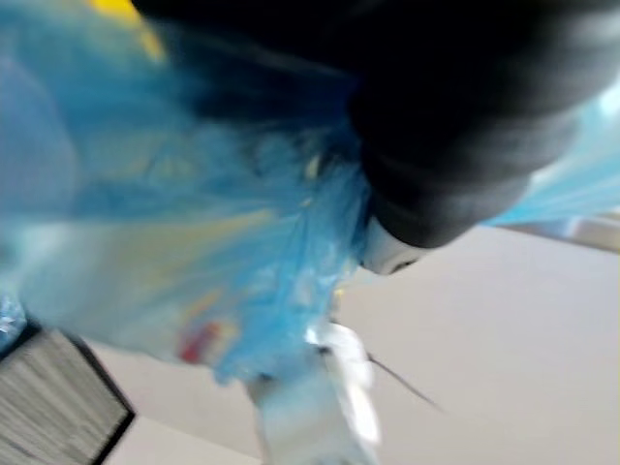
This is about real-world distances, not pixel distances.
The vector from the spot at (194, 149) to the spot at (433, 207) has a length of 8.2 cm.
The vector from the spot at (69, 413) to the spot at (11, 449) has a length of 14.9 cm.
The vector from the spot at (486, 187) to the spot at (333, 159) has a length of 4.9 cm.
The camera's distance to the spot at (233, 54) comes out to 7.8 cm.
Out of the spot at (194, 149) and the spot at (433, 207), the one further from the camera is the spot at (194, 149).
The spot at (69, 413) sits 83.0 cm from the camera.
The spot at (11, 449) has a depth from the camera of 68.6 cm.
The spot at (333, 159) is at a depth of 9.5 cm.
